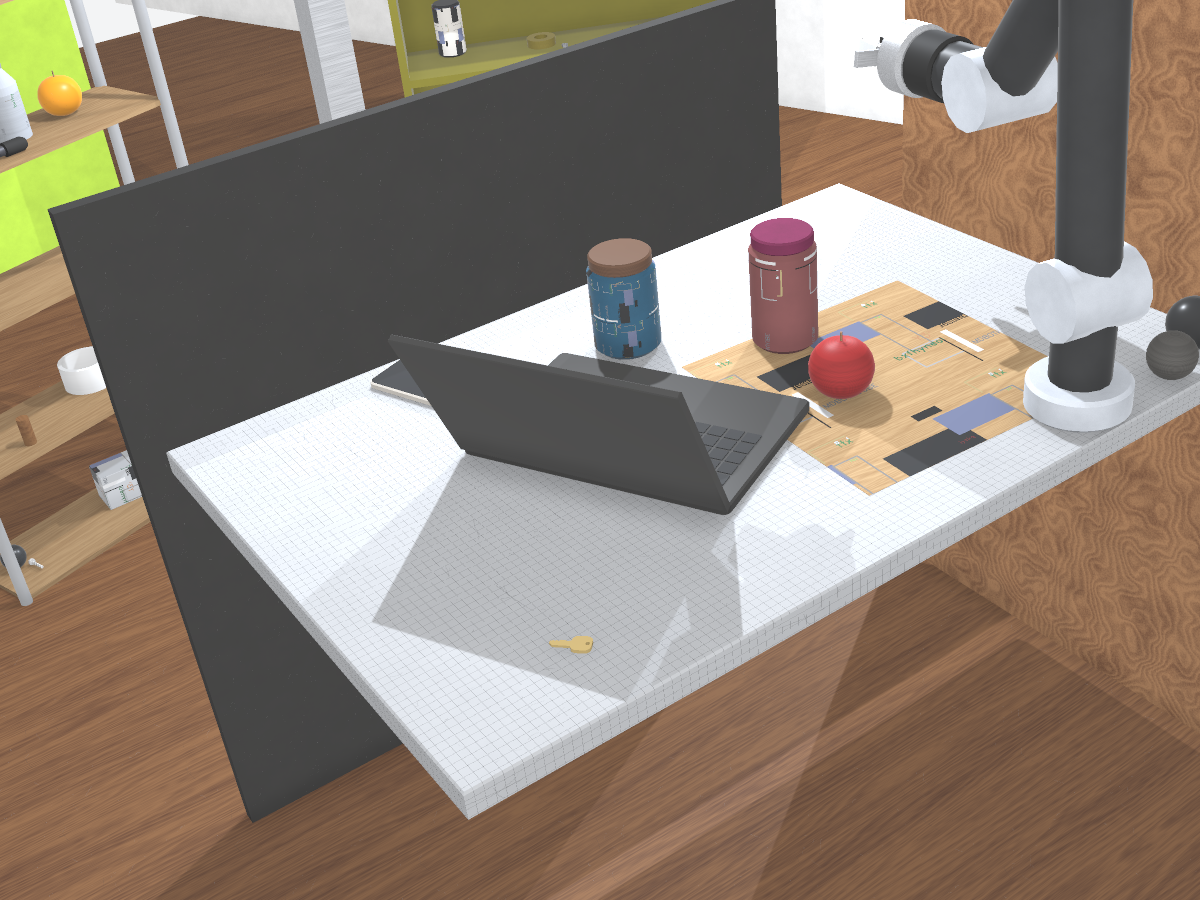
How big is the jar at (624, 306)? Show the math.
Physical size ≈ 13.2 cm
Edge pixels: (617, 239), (630, 358)
Apparent size = √((630 - 617)² + (358 - 239)²) = 120 px
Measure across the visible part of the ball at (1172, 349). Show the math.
Physical size ≈ 4.9 cm
Edge pixels: (1172, 330), (1172, 379)
Apparent size = 379 - 330 = 49 px
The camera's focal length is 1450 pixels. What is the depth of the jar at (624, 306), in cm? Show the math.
Depth = focal length × physical size / apparent size = 1450 × 13.2 / 120 = 159.5 cm
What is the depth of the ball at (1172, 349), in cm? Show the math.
Depth = focal length × physical size / apparent size = 1450 × 4.9 / 49 = 145.0 cm
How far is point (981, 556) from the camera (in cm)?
224.4
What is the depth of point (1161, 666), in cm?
200.8
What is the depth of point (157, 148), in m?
4.36
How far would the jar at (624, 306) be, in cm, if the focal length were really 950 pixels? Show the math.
Depth = focal length × physical size / apparent size = 950 × 13.2 / 120 = 104.5 cm
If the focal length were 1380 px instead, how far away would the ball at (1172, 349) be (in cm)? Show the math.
Depth = focal length × physical size / apparent size = 1380 × 4.9 / 49 = 138.0 cm
